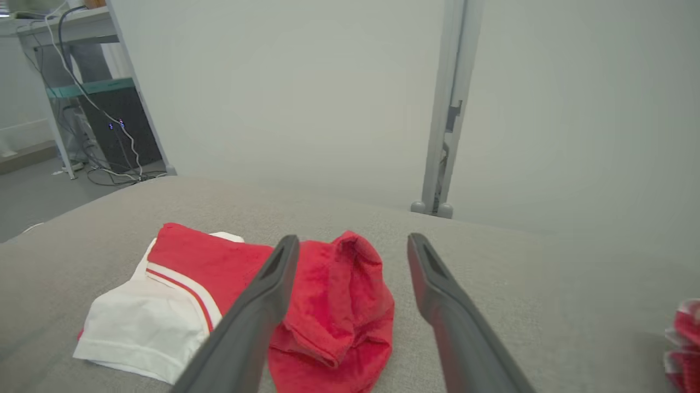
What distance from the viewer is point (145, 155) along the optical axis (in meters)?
1.83

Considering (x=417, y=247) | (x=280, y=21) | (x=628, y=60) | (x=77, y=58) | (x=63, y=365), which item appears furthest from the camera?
(x=77, y=58)

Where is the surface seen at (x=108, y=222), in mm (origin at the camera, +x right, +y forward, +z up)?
(-401, 439, -7)

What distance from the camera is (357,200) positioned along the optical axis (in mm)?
827

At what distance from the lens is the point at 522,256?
0.35 meters

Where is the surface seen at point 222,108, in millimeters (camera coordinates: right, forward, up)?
(-396, 838, 345)

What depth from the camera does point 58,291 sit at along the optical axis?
310mm

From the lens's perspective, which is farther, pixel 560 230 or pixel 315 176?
pixel 315 176

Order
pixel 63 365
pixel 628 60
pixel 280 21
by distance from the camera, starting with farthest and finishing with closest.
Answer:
pixel 280 21 > pixel 628 60 > pixel 63 365

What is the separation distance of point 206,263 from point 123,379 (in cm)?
11.9

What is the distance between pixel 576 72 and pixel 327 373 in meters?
0.67

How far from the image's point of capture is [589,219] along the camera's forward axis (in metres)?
0.62

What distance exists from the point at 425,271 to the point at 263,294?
4.9 cm

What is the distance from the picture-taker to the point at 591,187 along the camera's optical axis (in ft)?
1.93

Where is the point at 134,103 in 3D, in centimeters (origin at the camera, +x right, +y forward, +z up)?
(-136.2, 167.1, 73.0)

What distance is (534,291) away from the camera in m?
0.29

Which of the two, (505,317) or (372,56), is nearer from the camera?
(505,317)

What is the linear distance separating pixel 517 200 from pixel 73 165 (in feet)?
8.07

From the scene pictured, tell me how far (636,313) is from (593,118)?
438mm

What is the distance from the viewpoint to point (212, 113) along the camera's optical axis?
86.2 cm

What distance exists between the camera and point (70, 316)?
0.28 m

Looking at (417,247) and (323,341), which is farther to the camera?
(323,341)

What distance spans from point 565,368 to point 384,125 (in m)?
0.60
